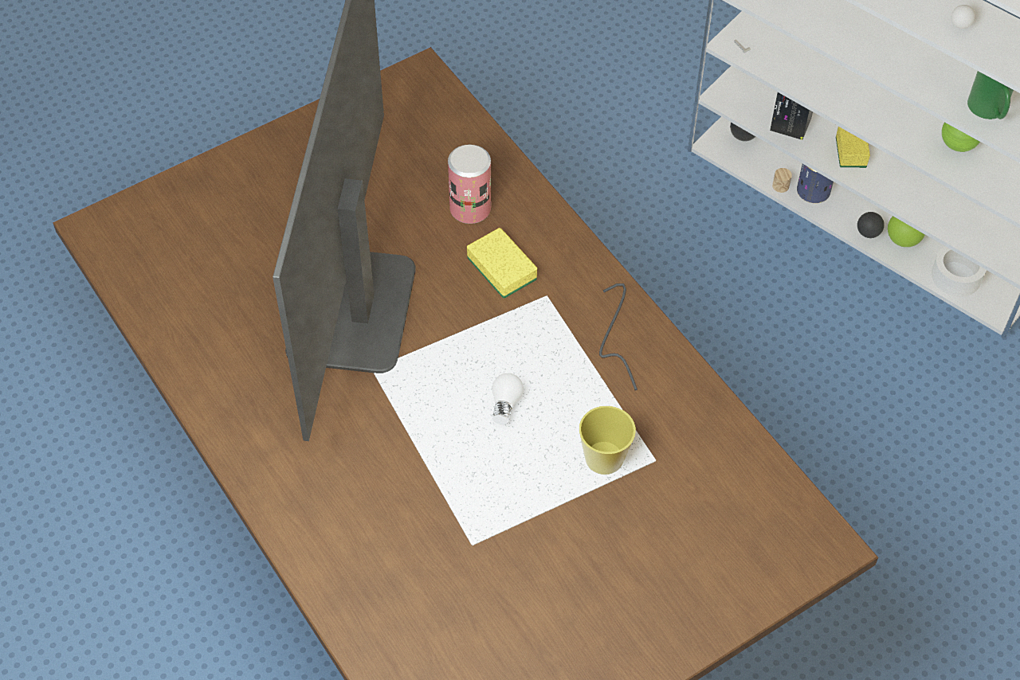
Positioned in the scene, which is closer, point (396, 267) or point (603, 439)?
point (603, 439)

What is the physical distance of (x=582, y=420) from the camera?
234.5cm

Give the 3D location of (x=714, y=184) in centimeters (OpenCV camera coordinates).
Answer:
(44.9, -34.3, 365.8)

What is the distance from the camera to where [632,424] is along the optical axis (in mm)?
2342

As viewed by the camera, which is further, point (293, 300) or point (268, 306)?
point (268, 306)

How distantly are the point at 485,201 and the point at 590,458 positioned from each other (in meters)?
0.49

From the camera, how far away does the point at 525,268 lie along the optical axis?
2560mm

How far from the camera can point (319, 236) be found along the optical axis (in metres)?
2.20

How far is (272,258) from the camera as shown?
260.7cm

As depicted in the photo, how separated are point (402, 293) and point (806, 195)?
1341mm

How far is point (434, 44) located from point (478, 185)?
1.41 m

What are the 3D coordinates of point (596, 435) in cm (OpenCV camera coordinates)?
(12.5, 13.7, 239.7)

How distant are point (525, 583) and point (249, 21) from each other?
6.815 feet

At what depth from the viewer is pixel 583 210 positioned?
361.4 cm

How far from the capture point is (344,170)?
2333 mm

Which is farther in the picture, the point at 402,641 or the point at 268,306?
the point at 268,306

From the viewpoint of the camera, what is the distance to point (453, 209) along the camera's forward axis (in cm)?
263.3
